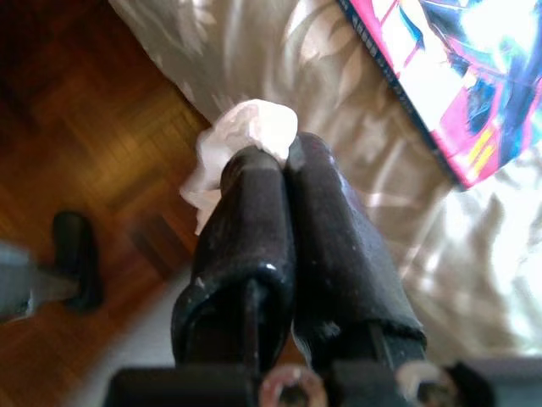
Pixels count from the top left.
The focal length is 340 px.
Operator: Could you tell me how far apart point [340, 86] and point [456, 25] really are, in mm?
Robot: 89
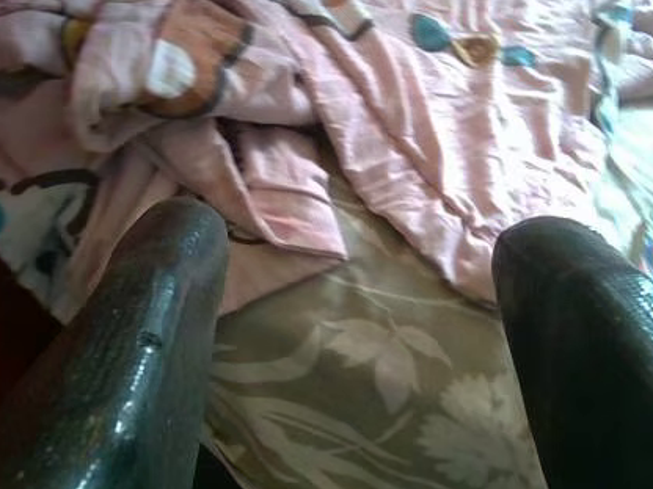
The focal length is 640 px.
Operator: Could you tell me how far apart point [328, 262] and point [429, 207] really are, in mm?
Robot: 91
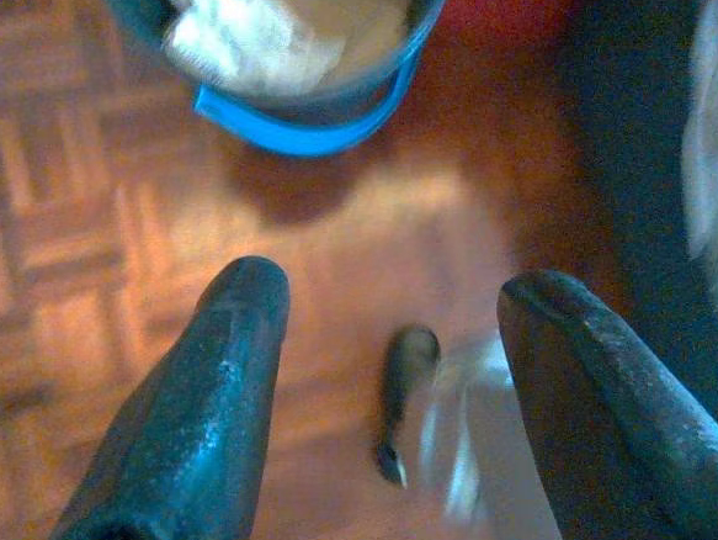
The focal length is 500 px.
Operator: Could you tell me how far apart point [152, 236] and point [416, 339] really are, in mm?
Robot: 361
